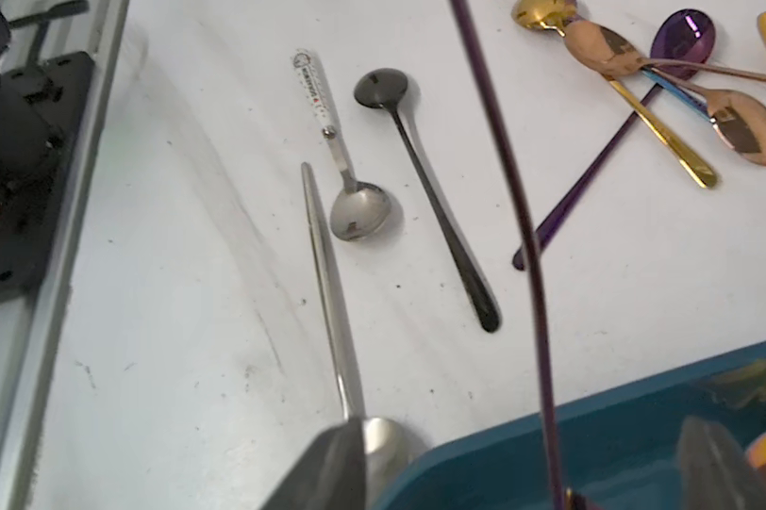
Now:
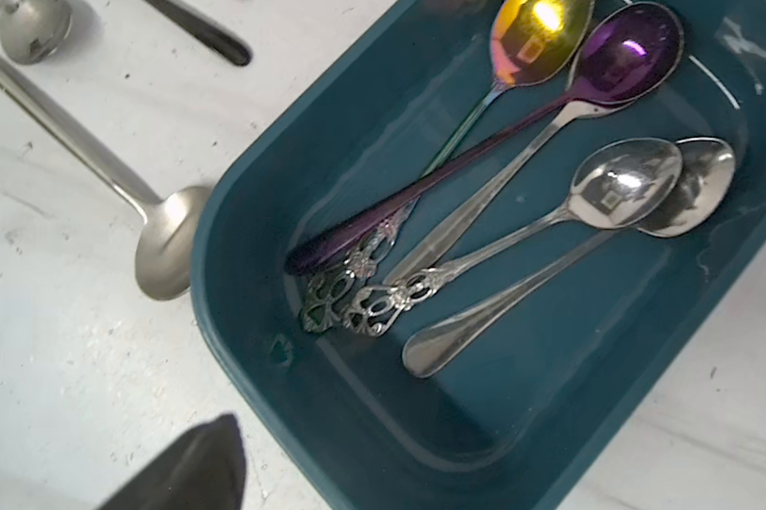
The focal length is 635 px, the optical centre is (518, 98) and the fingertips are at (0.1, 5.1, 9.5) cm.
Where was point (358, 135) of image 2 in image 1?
[559, 475]
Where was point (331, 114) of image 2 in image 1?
[547, 446]
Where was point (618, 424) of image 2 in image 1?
out of view
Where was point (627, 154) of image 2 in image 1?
out of view
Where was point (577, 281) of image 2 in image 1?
out of view
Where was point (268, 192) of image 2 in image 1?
[457, 487]
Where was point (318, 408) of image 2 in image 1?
out of view
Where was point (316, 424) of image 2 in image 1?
out of view
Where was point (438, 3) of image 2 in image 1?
[698, 383]
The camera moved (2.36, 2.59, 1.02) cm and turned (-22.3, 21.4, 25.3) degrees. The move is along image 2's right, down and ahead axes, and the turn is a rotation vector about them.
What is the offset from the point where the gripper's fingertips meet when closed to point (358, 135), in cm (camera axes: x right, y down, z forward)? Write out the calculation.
Same point in image 1: (559, 475)
Lens distortion: small, but non-square pixels can throw off triangulation
Depth by eye ~ 29.0 cm
Right of the camera = (x - centre x) * depth / focal length = (358 - 518) * 29.0 / 635 = -7.3 cm
Down from the camera = (y - centre y) * depth / focal length = (135 - 98) * 29.0 / 635 = 1.7 cm
From the fingertips = (right, down, depth) - fingertips = (-7.3, 1.7, 29.0) - (0.1, 5.1, 9.5) = (-7.4, -3.4, 19.5) cm
Would the fingertips close on that exact spot? no
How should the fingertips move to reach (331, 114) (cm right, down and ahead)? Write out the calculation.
Same point in image 1: (547, 446)
Lens distortion: small, but non-square pixels can throw off triangulation
Depth by eye ~ 26.4 cm
Right of the camera = (x - centre x) * depth / focal length = (331 - 518) * 26.4 / 635 = -7.8 cm
Down from the camera = (y - centre y) * depth / focal length = (114 - 98) * 26.4 / 635 = 0.7 cm
From the fingertips = (right, down, depth) - fingertips = (-7.8, 0.7, 26.4) - (0.1, 5.1, 9.5) = (-7.9, -4.4, 16.9) cm
Would the fingertips close on that exact spot? no
